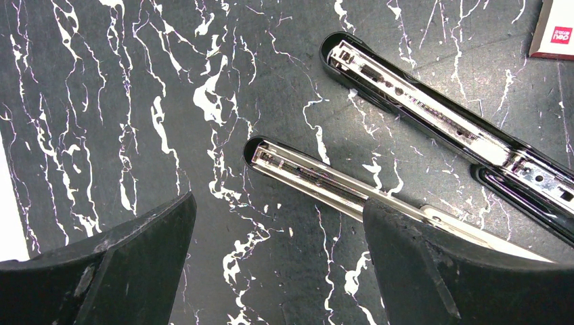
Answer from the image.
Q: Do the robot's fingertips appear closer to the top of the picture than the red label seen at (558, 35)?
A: No
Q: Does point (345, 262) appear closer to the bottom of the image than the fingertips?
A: Yes
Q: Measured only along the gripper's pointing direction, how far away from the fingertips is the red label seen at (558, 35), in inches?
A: 3.7 inches
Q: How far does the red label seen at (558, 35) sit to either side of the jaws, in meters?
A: Right 0.173 meters
